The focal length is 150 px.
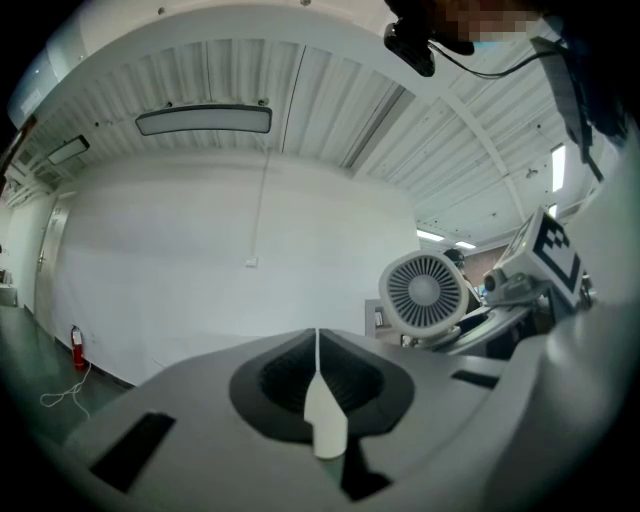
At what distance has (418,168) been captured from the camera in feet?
5.372

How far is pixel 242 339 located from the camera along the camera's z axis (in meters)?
0.998

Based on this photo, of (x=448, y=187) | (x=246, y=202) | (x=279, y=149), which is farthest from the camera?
(x=448, y=187)

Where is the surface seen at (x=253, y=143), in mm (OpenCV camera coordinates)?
(-724, -1215, 1328)

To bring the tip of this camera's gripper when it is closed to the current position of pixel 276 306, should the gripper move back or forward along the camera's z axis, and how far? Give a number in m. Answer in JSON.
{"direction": "forward", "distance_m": 1.026}

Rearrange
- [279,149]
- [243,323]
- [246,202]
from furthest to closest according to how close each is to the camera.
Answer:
1. [279,149]
2. [246,202]
3. [243,323]

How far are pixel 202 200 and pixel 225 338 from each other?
120.1 cm

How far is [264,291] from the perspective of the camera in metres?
1.135

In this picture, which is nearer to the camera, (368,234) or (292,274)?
(292,274)

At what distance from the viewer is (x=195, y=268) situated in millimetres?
1003

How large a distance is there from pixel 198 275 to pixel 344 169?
6.178ft

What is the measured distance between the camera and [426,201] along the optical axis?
2305 mm

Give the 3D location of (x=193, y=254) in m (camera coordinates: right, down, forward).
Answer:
(-1.036, -0.011, 1.018)

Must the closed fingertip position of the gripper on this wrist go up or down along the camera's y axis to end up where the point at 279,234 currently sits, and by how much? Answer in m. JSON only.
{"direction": "up", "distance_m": 0.239}

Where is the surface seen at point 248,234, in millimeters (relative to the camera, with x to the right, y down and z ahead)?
(-607, -181, 1193)

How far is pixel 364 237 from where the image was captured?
5.063 ft

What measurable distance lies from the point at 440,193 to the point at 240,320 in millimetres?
3229

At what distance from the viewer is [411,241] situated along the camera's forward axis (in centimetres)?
177.3

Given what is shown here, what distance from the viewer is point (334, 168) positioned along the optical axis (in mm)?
1645

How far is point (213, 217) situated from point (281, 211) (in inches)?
23.91

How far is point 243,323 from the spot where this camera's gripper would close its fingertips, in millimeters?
1194

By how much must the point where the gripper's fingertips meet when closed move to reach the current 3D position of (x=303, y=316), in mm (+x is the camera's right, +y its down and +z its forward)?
(-148, 444, 1071)

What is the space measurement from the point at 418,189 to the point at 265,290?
255.8 cm

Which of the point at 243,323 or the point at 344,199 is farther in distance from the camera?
the point at 344,199

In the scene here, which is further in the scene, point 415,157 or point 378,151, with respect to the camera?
point 415,157

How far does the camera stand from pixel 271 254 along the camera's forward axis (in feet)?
3.992

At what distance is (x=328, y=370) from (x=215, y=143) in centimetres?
208.1
